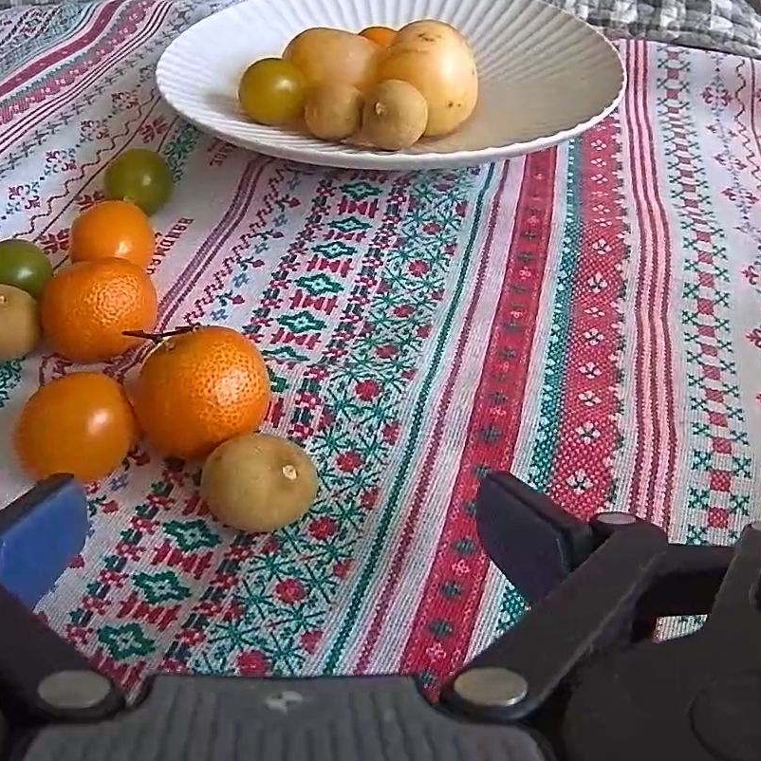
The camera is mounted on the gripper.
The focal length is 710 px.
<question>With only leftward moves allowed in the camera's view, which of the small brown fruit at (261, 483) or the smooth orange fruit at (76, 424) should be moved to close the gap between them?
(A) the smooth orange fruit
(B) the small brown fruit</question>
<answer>B</answer>
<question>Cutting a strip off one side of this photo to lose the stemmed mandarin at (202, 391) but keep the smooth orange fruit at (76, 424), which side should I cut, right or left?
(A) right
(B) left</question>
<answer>A</answer>
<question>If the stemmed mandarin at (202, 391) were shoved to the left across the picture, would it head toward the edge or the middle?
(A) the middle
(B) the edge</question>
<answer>B</answer>
